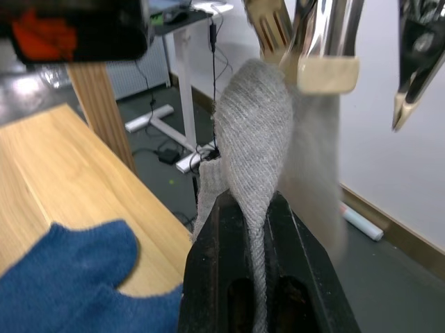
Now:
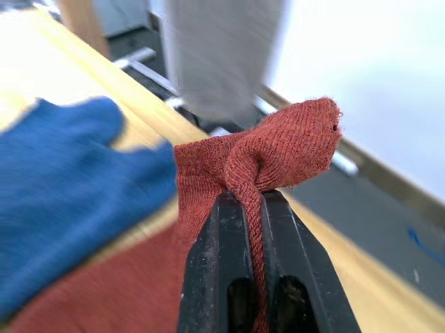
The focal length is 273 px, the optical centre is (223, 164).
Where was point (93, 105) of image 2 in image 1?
[107, 232]
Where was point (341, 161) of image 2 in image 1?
[363, 225]
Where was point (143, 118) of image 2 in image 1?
[156, 243]
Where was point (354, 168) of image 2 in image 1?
[379, 232]
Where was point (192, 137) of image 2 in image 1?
hidden
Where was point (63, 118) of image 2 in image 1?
[75, 247]
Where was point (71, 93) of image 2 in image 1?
[86, 209]
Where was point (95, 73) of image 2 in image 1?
[111, 183]
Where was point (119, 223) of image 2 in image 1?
out of view
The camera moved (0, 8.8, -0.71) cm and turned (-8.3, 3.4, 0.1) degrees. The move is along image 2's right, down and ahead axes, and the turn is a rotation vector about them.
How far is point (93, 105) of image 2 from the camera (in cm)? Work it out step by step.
Match in image 1: (107, 232)
Lens distortion: small
With the camera's turn undone = (107, 232) rotated by (8.3, -3.4, -0.1) degrees = (91, 193)
Shift in y = 193 − 105 = 88 px
Pixels from centre = 193 − 164 = 29 px
Depth = (focal length × move down − pixels from centre × move ahead) / shift = (273 × 8.8 − 29 × (-0.71)) / 88 = (2402.4 − (-20.59)) / 88 = 2422.99 / 88 = 27.5 cm
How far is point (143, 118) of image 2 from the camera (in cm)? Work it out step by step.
Match in image 1: (156, 243)
Lens distortion: small
With the camera's turn undone = (156, 243) rotated by (8.3, -3.4, -0.1) degrees = (141, 203)
Shift in y = 203 − 118 = 85 px
Pixels from centre = 203 − 164 = 39 px
Depth = (focal length × move down − pixels from centre × move ahead) / shift = (273 × 8.8 − 39 × (-0.71)) / 85 = (2402.4 − (-27.69)) / 85 = 2430.09 / 85 = 28.6 cm
